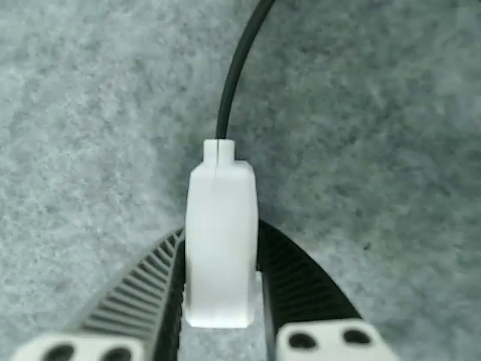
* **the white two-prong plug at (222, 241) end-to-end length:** 56 mm.
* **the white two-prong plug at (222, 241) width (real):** 21 mm.
